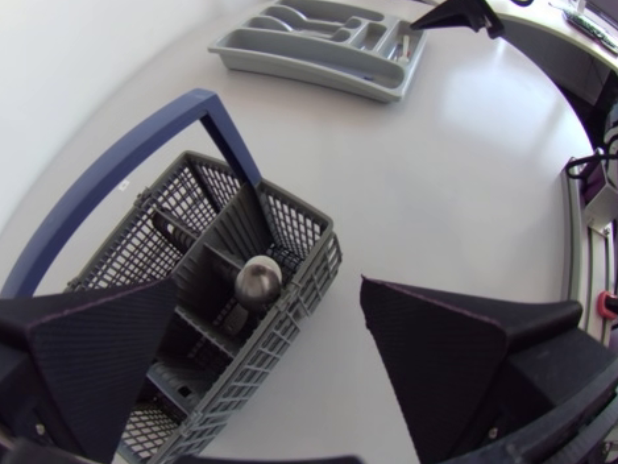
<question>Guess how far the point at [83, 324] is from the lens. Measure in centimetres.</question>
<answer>About 4.7 cm.</answer>
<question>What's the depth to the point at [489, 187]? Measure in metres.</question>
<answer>It's roughly 0.336 m from the lens.</answer>
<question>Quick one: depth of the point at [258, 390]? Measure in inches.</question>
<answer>10.0 in.</answer>
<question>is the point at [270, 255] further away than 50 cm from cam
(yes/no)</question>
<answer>No</answer>
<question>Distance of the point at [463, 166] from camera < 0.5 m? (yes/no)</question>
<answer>Yes</answer>
